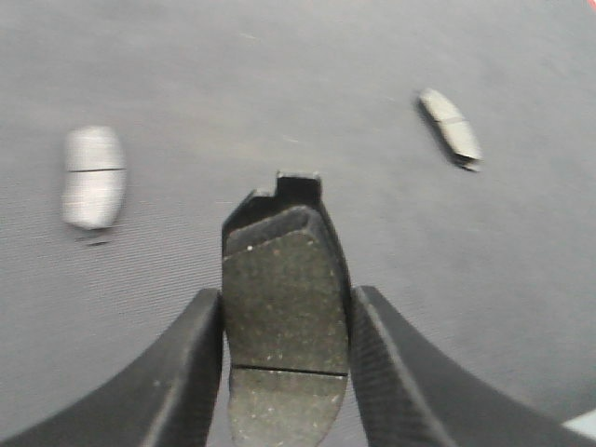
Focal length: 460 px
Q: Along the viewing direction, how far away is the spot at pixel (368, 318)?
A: I'd say 10.1 centimeters.
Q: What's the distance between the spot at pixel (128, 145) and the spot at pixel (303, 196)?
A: About 34.5 centimeters.
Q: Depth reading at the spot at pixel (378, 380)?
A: 9.0 centimeters.
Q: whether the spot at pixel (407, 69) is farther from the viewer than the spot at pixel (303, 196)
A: yes
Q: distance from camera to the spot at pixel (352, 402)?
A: Roughly 34.5 centimeters from the viewpoint.
